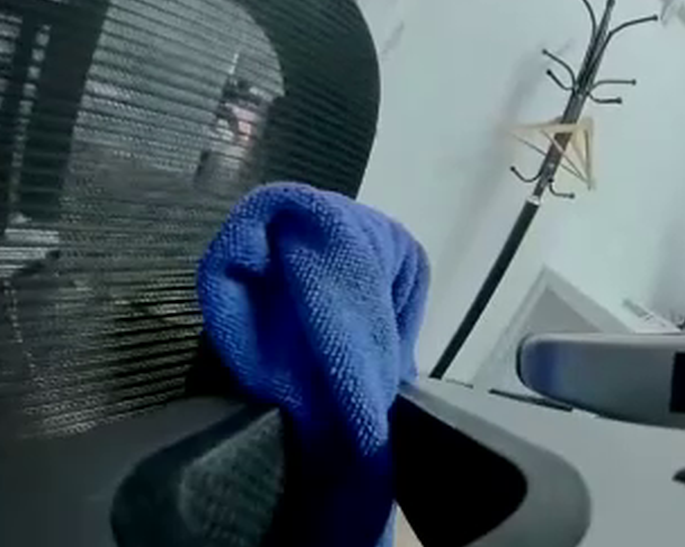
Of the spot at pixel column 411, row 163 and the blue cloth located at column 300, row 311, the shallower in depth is the blue cloth located at column 300, row 311.
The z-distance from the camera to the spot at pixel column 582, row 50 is 97.5cm.
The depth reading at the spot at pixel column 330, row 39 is 13.2cm.
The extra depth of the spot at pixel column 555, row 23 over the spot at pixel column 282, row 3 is 82.2cm.
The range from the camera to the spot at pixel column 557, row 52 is 98.2cm.
